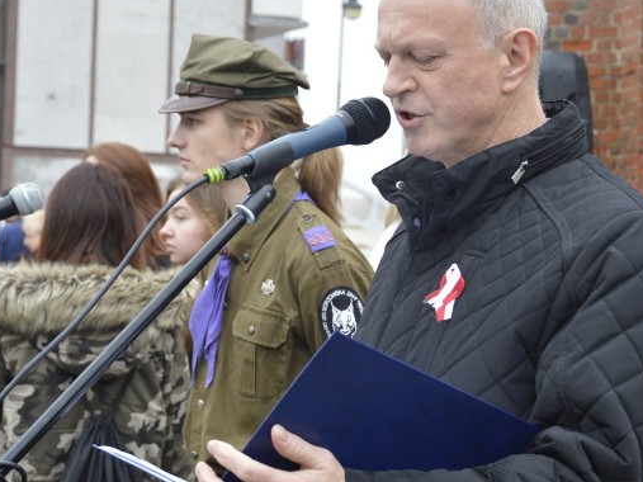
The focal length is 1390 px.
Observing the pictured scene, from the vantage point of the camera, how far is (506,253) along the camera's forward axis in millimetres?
2265

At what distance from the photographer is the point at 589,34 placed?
991 cm

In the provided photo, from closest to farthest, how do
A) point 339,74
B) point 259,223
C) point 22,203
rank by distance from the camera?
point 22,203 < point 259,223 < point 339,74

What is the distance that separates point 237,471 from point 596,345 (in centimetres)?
56

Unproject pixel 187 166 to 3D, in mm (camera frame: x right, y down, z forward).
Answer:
(-370, -204, 3841)

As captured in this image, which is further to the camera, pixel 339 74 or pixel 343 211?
pixel 339 74

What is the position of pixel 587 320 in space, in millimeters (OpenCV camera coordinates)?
(396, 118, 2062)

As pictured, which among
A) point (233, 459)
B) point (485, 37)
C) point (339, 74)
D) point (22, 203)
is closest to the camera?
point (233, 459)

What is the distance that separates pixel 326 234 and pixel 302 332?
0.27 m

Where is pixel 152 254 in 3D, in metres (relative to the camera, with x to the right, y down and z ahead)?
(-0.68, 0.05, 5.66)

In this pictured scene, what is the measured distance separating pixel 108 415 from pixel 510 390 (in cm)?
225

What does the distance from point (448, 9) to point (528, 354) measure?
59cm

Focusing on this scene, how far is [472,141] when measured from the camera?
7.83ft

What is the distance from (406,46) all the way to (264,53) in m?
1.55

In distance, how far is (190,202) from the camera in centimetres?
504

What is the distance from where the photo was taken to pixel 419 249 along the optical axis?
8.16 ft

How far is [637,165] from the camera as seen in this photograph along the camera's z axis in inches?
361

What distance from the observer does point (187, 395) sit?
4.40m

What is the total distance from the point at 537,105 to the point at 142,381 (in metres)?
2.14

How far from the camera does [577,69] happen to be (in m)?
8.14

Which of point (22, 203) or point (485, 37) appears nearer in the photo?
point (485, 37)

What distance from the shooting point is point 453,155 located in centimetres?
241

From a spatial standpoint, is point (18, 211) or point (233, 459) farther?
point (18, 211)
